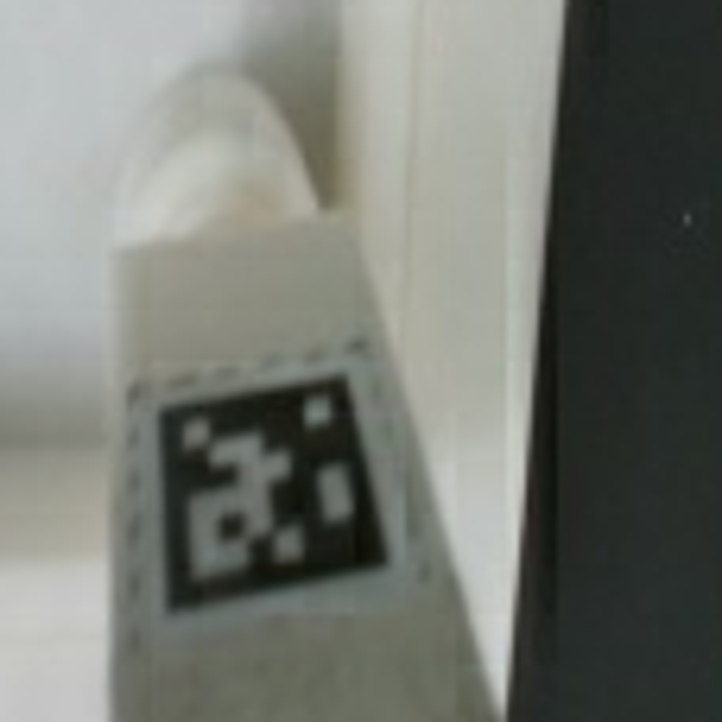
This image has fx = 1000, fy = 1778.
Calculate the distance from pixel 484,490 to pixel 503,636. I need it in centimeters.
1.5 cm.
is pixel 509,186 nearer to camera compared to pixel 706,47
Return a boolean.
True
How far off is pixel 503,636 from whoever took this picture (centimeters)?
16.0 cm.
